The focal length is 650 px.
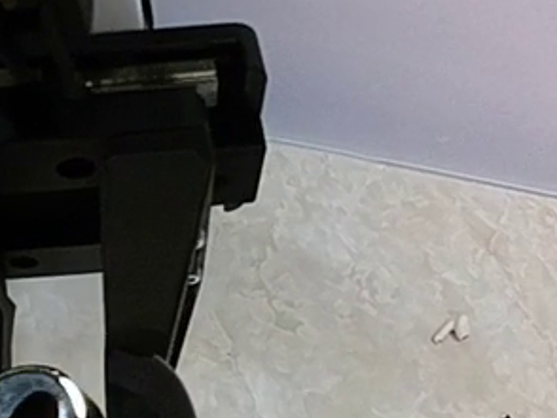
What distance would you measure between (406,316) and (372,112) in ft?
0.689

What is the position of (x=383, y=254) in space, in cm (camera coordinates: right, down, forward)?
(8.3, 3.6, 50.6)

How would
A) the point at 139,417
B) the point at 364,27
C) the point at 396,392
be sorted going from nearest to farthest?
the point at 139,417
the point at 396,392
the point at 364,27

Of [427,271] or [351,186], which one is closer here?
[427,271]

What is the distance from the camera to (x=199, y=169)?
115 mm

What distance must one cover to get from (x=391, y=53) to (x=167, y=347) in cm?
48.2

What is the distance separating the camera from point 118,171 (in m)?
0.113

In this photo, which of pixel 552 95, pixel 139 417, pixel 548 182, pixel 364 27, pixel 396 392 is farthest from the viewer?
pixel 548 182

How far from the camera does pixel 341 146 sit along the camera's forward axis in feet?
2.056

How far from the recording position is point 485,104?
586 millimetres

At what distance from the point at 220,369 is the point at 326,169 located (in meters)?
0.215

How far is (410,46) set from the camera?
54.4cm

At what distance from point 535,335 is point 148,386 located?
0.452 meters

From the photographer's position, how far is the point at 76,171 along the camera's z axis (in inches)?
4.82

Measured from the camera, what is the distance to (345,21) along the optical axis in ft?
1.735

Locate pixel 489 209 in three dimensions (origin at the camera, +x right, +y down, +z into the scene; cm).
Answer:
(19.2, 0.2, 56.9)

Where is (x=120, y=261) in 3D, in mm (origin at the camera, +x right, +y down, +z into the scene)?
(-28, 10, 111)

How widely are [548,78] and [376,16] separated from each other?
0.179 meters

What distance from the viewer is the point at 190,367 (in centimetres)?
40.7

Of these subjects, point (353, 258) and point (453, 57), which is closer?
point (353, 258)

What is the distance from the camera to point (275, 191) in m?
0.526

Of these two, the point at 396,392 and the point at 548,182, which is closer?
the point at 396,392

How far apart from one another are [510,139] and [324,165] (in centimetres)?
20.0
